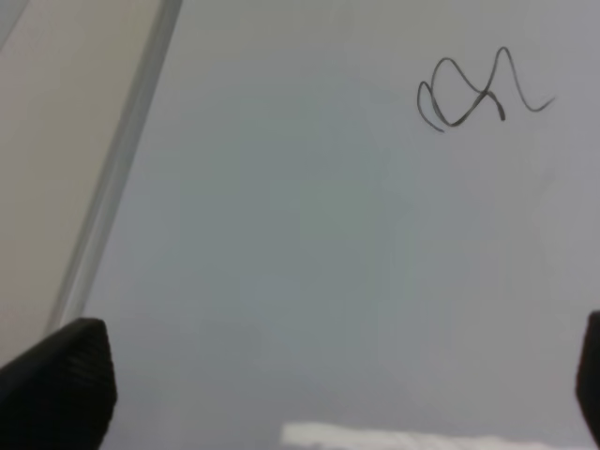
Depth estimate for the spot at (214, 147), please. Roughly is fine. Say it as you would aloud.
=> Three hundred ninety-eight millimetres
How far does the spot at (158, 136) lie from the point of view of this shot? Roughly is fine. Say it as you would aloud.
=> Four hundred two millimetres
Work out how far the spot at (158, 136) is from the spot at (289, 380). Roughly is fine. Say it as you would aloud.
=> One hundred ninety-six millimetres
